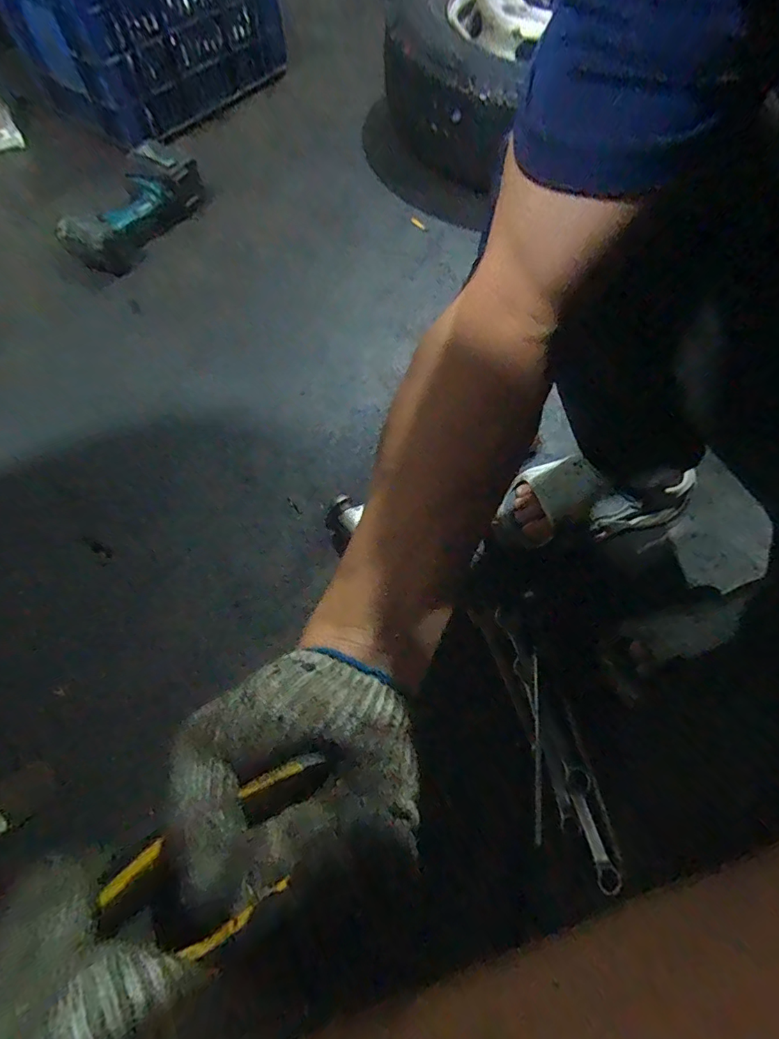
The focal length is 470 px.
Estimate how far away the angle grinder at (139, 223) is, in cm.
86.2
